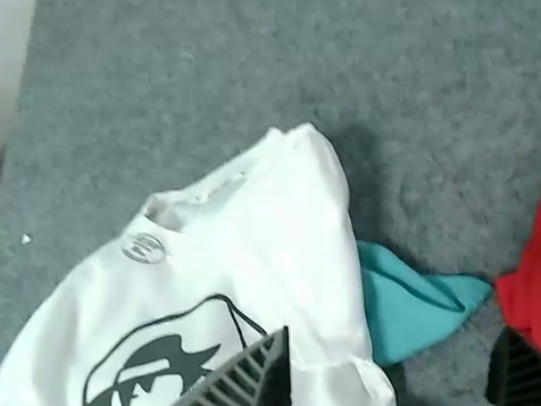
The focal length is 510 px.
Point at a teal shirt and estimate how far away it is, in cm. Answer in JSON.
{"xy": [407, 312], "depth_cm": 30.2}
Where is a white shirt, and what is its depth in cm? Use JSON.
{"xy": [221, 330], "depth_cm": 29.8}
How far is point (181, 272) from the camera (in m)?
0.33
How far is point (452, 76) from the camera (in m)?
0.35
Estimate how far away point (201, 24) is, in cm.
44.9
